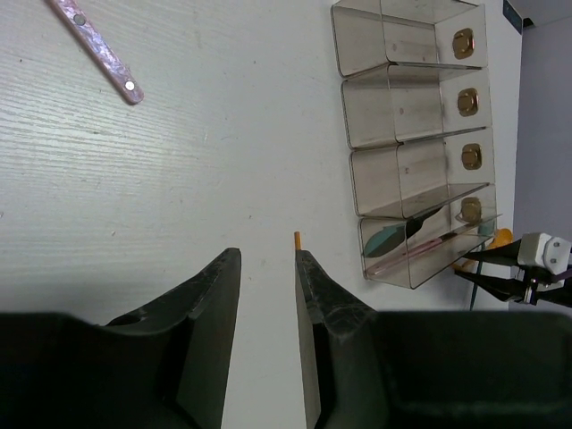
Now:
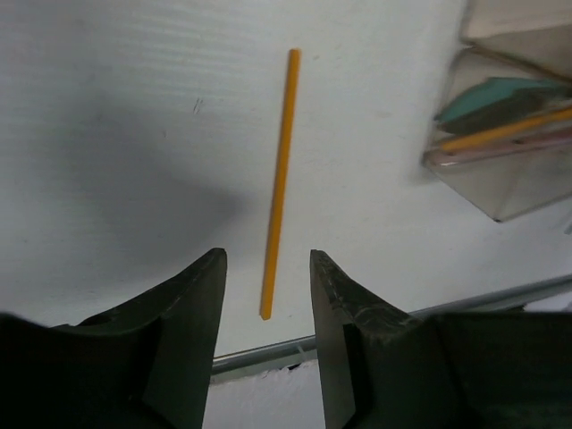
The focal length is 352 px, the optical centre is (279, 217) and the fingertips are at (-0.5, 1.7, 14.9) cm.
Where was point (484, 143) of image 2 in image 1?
[390, 258]
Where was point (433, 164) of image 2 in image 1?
[371, 274]
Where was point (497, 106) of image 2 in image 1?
[388, 239]
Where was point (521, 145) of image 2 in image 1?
[406, 255]
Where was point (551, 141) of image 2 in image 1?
[422, 250]
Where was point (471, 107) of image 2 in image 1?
[377, 243]
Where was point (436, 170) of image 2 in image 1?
[373, 277]
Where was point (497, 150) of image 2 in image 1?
[397, 260]
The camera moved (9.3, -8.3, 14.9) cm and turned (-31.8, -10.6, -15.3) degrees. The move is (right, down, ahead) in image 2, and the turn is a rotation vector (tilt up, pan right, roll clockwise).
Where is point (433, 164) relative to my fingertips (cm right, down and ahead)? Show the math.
Same point in image 1: (371, 274)
Lens distortion: small
With the camera's turn undone = (371, 274) rotated by (31.8, 10.6, 15.3) degrees = (460, 106)
Parallax in y = 106 - 164 = -58 px
Pixels from centre = 106 - 217 = -111 px
Depth = (focal length * move down - pixels from centre * move ahead) / parallax = (352 * (-8.3) - (-111) * 14.9) / (-58) = (-2921.6 - (-1653.9)) / (-58) = -1267.7 / (-58) = 21.9 cm
Right of the camera ≈ 9.7 cm
Down from the camera ≈ -3.4 cm
Offset = (right, down, depth) - fingertips = (9.7, -3.4, 21.9) - (-0.5, 1.7, 14.9) = (10.2, -5.1, 7.0) cm
Between the fingers? no
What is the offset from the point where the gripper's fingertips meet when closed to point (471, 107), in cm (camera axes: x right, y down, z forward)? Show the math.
Same point in image 1: (377, 243)
Lens distortion: small
With the camera's turn undone = (377, 243) rotated by (31.8, 10.6, 15.3) degrees = (484, 71)
Parallax in y = 71 - 107 = -36 px
Pixels from centre = 71 - 217 = -146 px
Depth = (focal length * move down - pixels from centre * move ahead) / parallax = (352 * (-8.3) - (-146) * 14.9) / (-36) = (-2921.6 - (-2175.4)) / (-36) = -746.2 / (-36) = 20.7 cm
Right of the camera ≈ 11.5 cm
Down from the camera ≈ -6.5 cm
Offset = (right, down, depth) - fingertips = (11.5, -6.5, 20.7) - (-0.5, 1.7, 14.9) = (12.0, -8.2, 5.8) cm
Between the fingers? no
